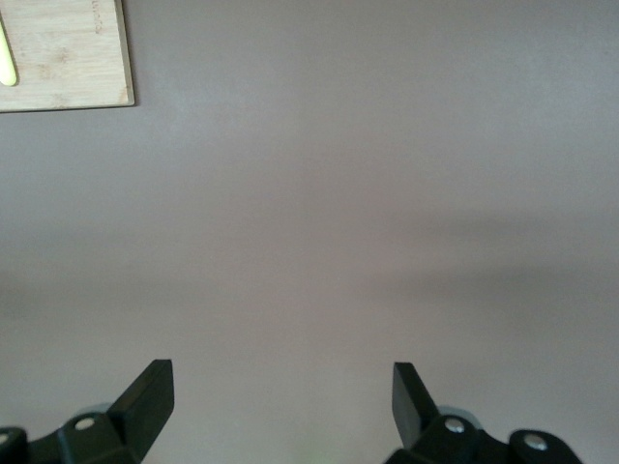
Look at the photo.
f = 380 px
What distance is the point at 285,62 from the camera at? (in millimeters)
Approx. 489 mm.
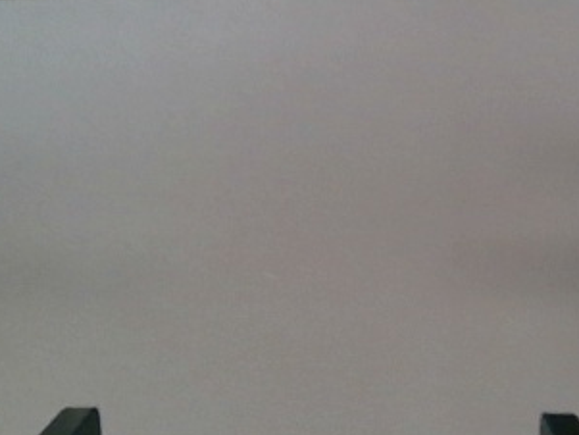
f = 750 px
What distance is the point at 189,22 from the camera at? (in millimeters)
Approx. 548 mm.
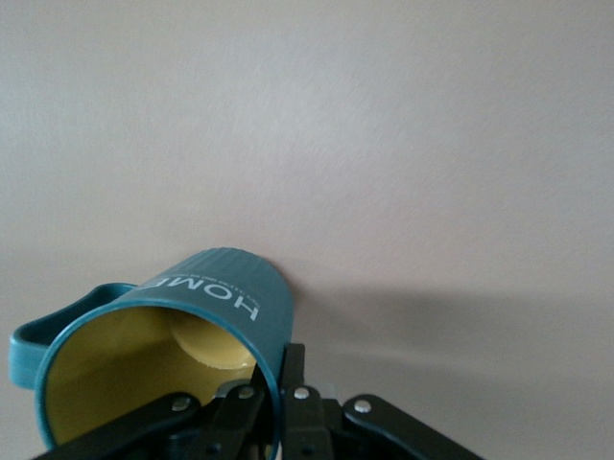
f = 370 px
What distance is the point at 488,311 from the camera at? (in millimeters)
Approx. 215 mm.
